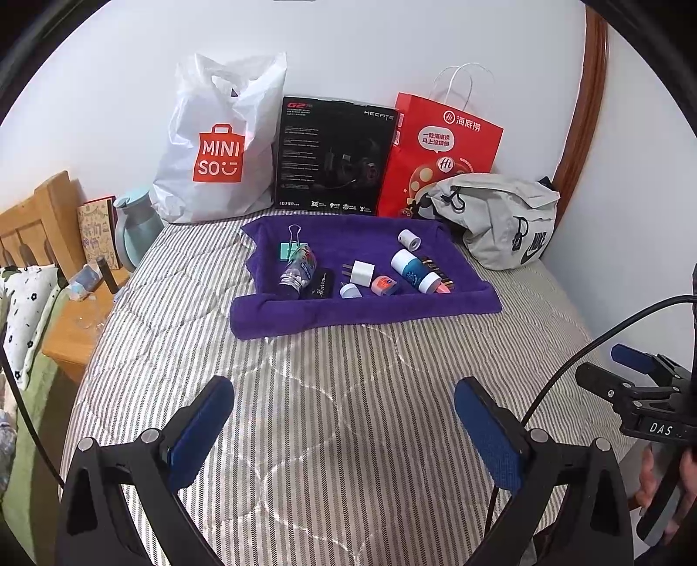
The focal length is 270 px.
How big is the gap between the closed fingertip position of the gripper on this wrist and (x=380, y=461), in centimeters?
14.6

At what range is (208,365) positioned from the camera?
0.853 ft

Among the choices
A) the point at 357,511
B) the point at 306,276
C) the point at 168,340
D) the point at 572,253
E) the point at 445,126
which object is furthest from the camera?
the point at 572,253

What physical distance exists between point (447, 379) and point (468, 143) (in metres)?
0.442

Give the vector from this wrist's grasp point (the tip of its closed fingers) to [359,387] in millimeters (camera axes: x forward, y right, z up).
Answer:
(142, 16, -56)

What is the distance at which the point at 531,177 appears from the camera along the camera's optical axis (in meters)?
0.572

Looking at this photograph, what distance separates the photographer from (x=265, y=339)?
0.297 metres

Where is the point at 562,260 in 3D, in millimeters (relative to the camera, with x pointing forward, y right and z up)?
(627, 685, 131)

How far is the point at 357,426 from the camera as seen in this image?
239 millimetres

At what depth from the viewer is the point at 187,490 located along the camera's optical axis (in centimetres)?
16.2

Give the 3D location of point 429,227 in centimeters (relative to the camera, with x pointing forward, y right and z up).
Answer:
(49.1, 16.6, 14.4)

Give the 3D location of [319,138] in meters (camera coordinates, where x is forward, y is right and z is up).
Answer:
(0.418, -0.044, 0.296)

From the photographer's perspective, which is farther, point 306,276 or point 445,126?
point 445,126

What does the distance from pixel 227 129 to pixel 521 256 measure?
1.947ft

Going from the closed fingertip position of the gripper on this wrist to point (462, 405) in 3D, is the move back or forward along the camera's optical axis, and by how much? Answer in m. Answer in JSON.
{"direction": "back", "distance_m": 0.032}

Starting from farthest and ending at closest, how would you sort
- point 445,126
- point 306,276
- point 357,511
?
point 445,126, point 306,276, point 357,511

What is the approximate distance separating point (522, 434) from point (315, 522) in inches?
7.66

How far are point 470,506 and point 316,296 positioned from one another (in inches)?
11.93

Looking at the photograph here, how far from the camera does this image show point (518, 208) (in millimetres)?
402

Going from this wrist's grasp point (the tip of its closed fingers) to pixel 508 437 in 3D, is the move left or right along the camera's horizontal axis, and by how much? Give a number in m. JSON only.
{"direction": "right", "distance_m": 0.052}

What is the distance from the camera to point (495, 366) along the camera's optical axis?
311mm

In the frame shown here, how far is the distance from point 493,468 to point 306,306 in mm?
252

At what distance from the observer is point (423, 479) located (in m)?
0.205

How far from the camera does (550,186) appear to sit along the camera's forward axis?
1.850 feet

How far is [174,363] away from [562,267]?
0.974 metres

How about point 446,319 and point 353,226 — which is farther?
point 353,226
